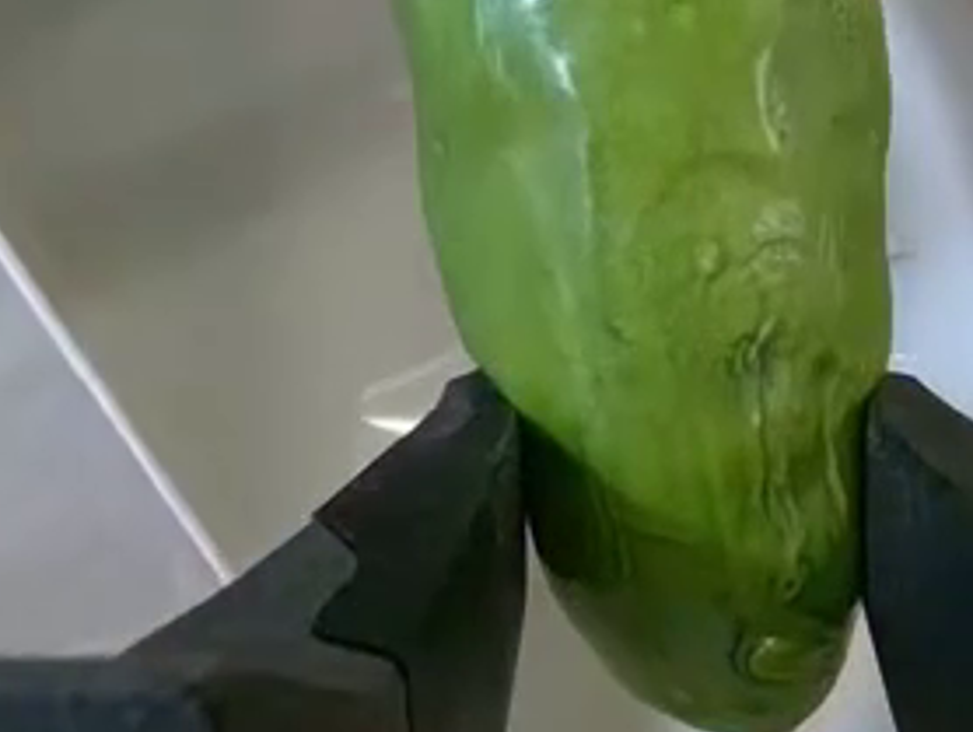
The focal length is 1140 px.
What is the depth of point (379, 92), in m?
0.18
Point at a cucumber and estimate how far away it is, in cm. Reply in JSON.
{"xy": [642, 159], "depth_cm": 8.3}
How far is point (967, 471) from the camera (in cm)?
8.2
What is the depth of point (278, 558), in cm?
6.8
